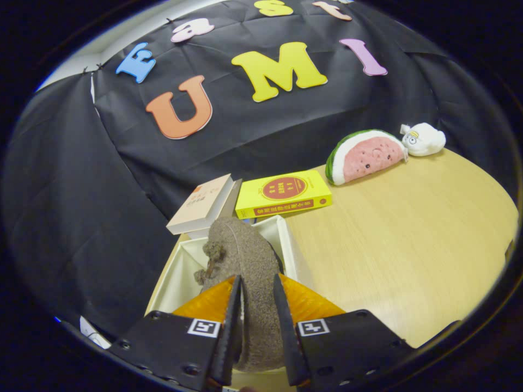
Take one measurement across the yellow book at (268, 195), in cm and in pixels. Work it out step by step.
Actual span ≈ 26.3 cm
Endpoints: (237, 201), (327, 186)
Span in pixels = √((327 − 237)² + (201 − 186)²) = 91 px
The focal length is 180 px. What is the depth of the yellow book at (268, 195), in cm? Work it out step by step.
Distance = focal length × actual span ÷ span in pixels = 180 × 26.3 ÷ 91 = 52.0 cm
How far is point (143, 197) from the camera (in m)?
0.83
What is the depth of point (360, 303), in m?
0.20
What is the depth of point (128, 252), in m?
0.67
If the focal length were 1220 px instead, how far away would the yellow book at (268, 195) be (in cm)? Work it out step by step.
Distance = focal length × actual span ÷ span in pixels = 1220 × 26.3 ÷ 91 = 352.6 cm
